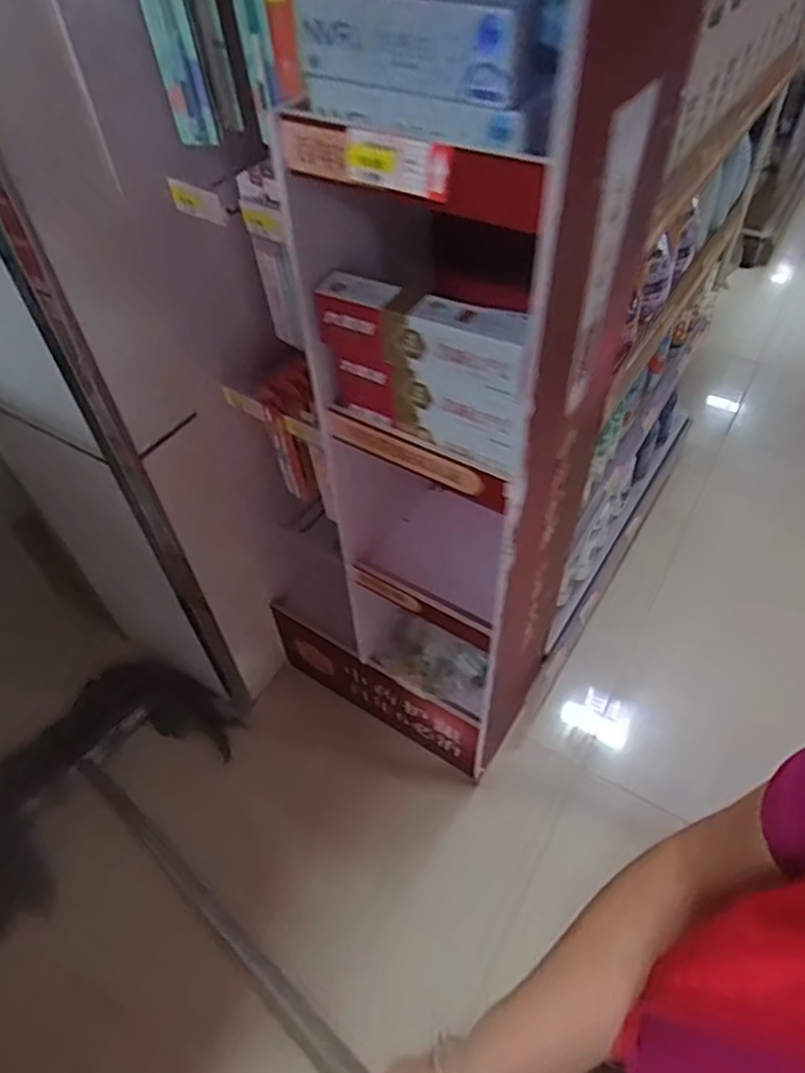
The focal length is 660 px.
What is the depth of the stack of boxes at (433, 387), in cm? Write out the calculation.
Edges: (316, 315), (522, 363)
Physical size ~ 22.0 cm
Size in pixels = sqrt((522 - 316)**2 + (363 - 315)**2) = 212 px
Depth = focal length * physical size / size in pixels = 660 * 22.0 / 212 = 68.5 cm
